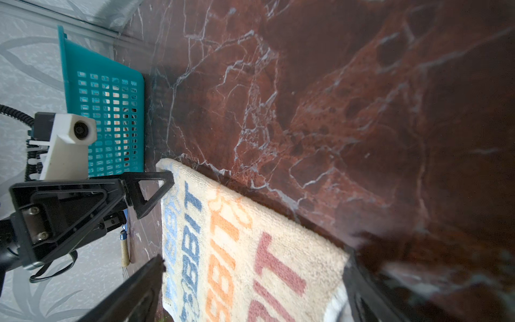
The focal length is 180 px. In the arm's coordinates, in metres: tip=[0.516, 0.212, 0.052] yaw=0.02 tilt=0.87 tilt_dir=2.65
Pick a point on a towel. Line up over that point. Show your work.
Towel: at (251, 267)
Spot straight below the gripper: (289, 239)
Error right in the picture ≈ -0.036 m
Error up in the picture ≈ -0.035 m
Picture right, in the arm's axes = (cos(yaw), sin(yaw)) = (cos(0.02), sin(0.02)) = (1.000, 0.020)
Picture up, in the arm's axes = (-sin(yaw), cos(yaw)) = (-0.020, 1.000)
Move = error right × picture right + error up × picture up = -0.036 × (1.000, 0.020) + (-0.035) × (-0.020, 1.000) = (-0.035, -0.036) m
Goal = tip + move = (0.516, 0.212) + (-0.035, -0.036) = (0.481, 0.176) m
Distance to move = √((-0.035)² + (-0.036)²) = 0.050 m
Lined up before moving (within 0.02 m)? 0.050 ≥ 0.02, so no
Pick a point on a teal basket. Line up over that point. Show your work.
Teal basket: at (104, 87)
Spot straight below the gripper: (289, 239)
Error right in the picture ≈ -0.305 m
Error up in the picture ≈ 0.142 m
Picture right, in the arm's axes = (cos(yaw), sin(yaw)) = (cos(0.02), sin(0.02)) = (1.000, 0.020)
Picture up, in the arm's axes = (-sin(yaw), cos(yaw)) = (-0.020, 1.000)
Move = error right × picture right + error up × picture up = -0.305 × (1.000, 0.020) + 0.142 × (-0.020, 1.000) = (-0.308, 0.136) m
Goal = tip + move = (0.516, 0.212) + (-0.308, 0.136) = (0.208, 0.348) m
Distance to move = √((-0.308)² + 0.136²) = 0.337 m
Lined up before moving (within 0.02 m)? 0.337 ≥ 0.02, so no
